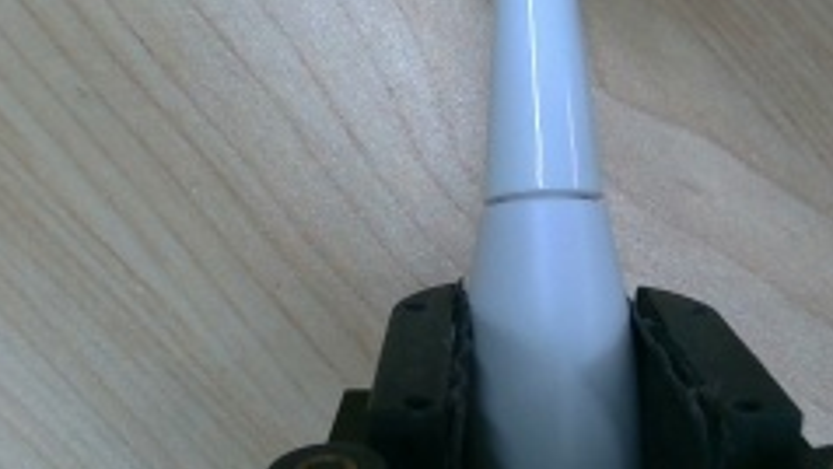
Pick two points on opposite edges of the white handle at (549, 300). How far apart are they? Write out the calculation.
Real span ≈ 1.9 cm
Edges: (471, 303), (628, 299)
Apparent span = √((628 - 471)² + (303 - 299)²) = 157 px
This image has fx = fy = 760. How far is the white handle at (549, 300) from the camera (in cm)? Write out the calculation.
Depth = focal length × real span / apparent span = 760 × 1.9 / 157 = 9.2 cm
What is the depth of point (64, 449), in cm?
11.6
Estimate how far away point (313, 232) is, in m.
0.12
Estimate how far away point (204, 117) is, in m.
0.12
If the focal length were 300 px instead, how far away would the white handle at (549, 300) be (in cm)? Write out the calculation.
Depth = focal length × real span / apparent span = 300 × 1.9 / 157 = 3.6 cm
